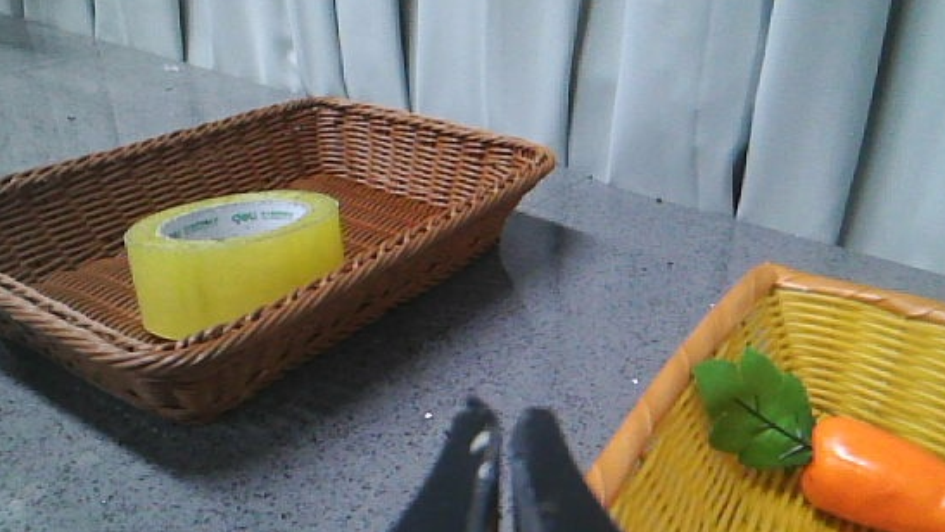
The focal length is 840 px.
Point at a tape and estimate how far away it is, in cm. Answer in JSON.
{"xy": [215, 258], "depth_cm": 41.1}
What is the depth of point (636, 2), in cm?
64.1
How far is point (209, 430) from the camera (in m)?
0.41
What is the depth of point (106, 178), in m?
0.55
